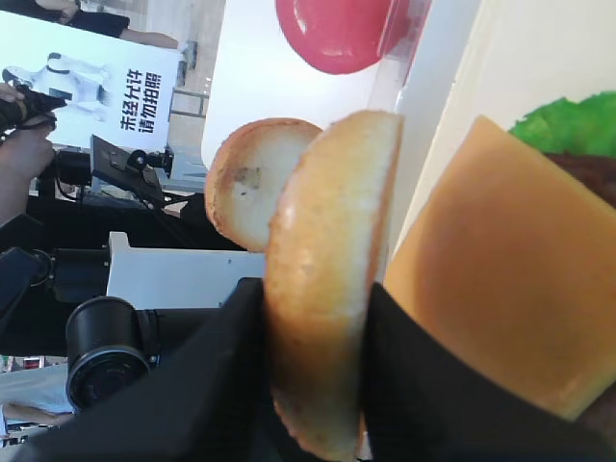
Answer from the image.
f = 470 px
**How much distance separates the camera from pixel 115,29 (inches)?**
111.5

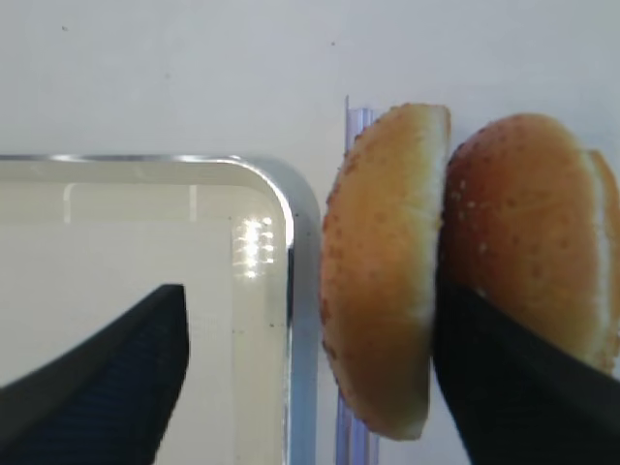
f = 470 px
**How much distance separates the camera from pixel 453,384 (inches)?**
4.3

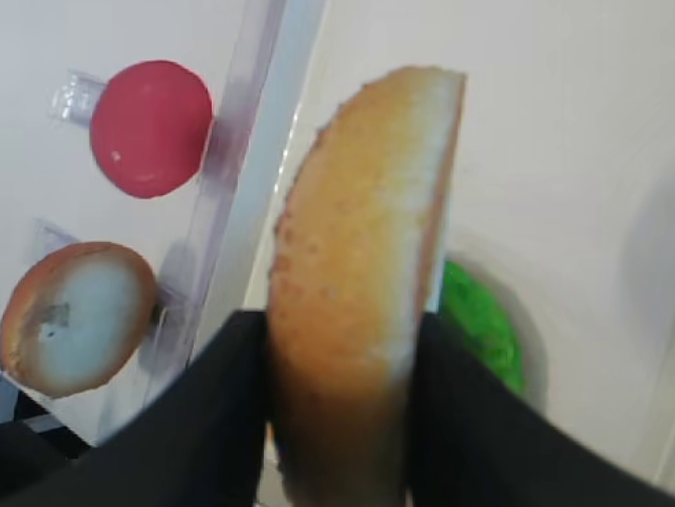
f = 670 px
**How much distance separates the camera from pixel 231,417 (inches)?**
3.5

